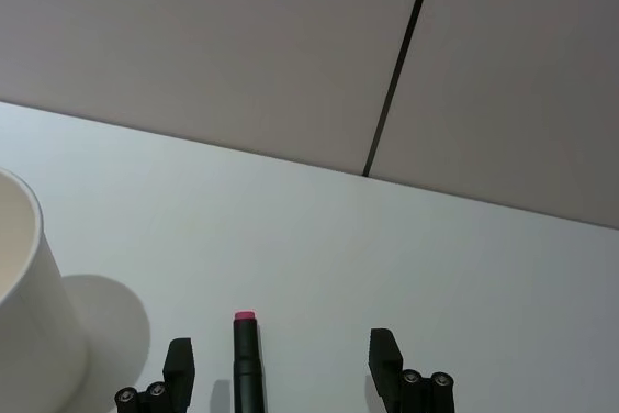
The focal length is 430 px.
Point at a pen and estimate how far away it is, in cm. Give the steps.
Position in the image: (247, 378)
Endpoints: (233, 377), (262, 376)
Size in pixels = sqrt((262 - 233)**2 + (377 - 376)**2) = 29 px
True size ~ 1.5 cm
Distance = focal length * true size / size in pixels = 430 * 1.5 / 29 = 22.2 cm
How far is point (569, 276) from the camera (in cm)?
29.8
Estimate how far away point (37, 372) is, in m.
0.18
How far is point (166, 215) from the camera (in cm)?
30.9
